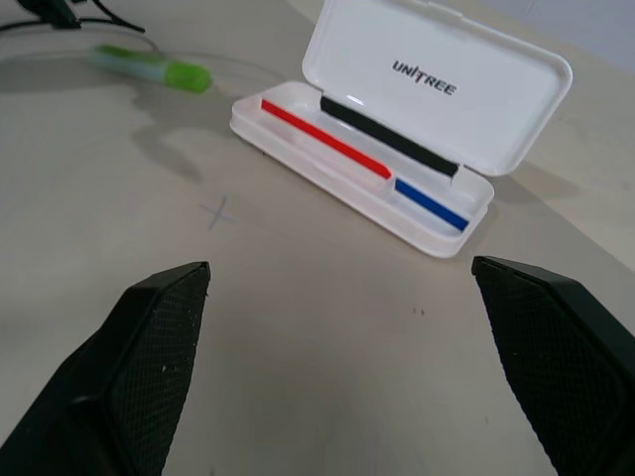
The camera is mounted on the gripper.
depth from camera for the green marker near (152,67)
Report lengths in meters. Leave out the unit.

0.343

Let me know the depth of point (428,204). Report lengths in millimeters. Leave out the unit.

281

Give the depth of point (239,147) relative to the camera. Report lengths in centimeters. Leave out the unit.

30.2

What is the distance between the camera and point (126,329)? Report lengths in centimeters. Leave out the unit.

6.4

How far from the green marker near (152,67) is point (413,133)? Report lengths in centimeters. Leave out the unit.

23.4

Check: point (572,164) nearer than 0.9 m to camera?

Yes.

